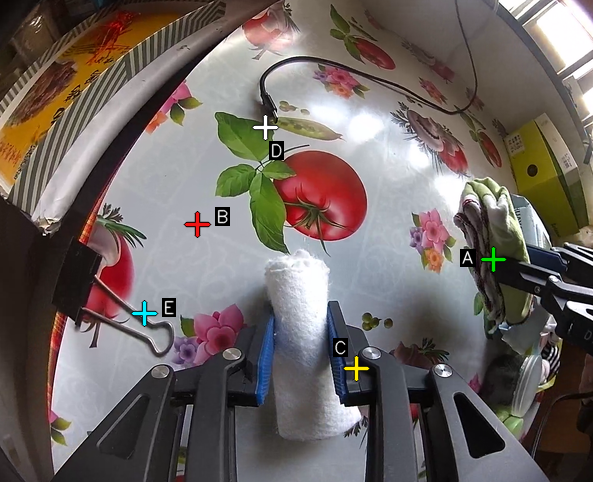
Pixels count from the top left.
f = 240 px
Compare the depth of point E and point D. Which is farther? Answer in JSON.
{"estimate": "point D"}
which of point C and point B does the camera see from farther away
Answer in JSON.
{"estimate": "point B"}
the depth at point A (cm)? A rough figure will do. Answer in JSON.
{"estimate_cm": 12}
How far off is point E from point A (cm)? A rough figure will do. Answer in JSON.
{"estimate_cm": 22}
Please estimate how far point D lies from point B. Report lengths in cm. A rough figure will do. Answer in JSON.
{"estimate_cm": 9}
